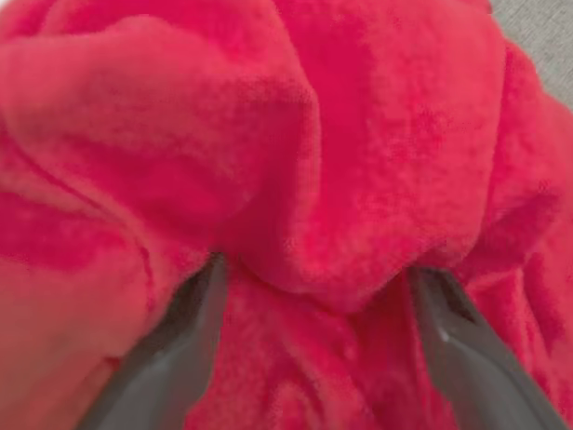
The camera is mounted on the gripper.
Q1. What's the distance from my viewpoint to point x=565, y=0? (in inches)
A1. Approximately 6.2 in

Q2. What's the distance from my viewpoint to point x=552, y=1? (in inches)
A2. Approximately 6.2 in

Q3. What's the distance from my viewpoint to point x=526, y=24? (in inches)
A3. Approximately 6.1 in

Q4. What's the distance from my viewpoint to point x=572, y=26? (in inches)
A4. Approximately 6.1 in

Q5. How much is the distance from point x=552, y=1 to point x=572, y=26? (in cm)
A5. Approximately 1.2 cm

